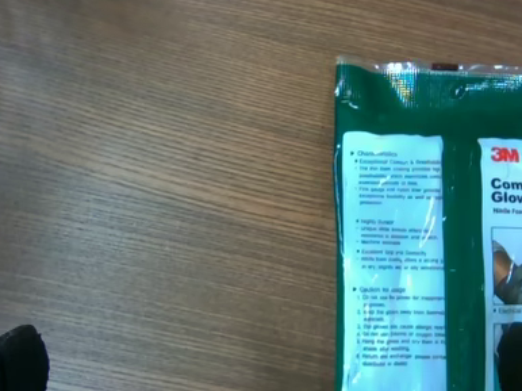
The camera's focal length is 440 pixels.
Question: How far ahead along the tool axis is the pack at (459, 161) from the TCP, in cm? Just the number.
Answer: 14.6

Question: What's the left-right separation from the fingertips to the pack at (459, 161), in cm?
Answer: right: 9.8

